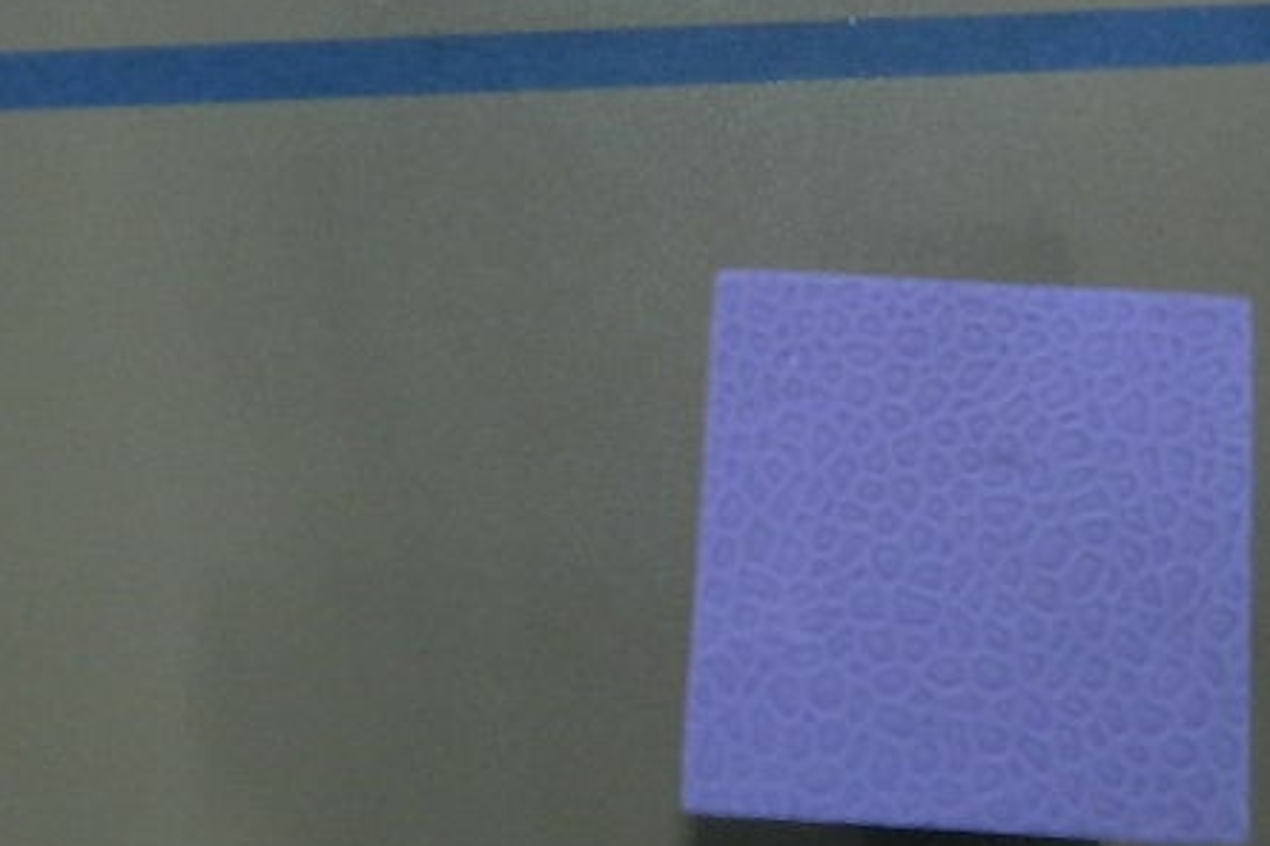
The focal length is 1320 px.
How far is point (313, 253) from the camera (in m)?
0.214
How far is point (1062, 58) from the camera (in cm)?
21.5
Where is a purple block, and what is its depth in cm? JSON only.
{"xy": [973, 569], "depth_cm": 14.5}
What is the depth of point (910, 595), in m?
0.145
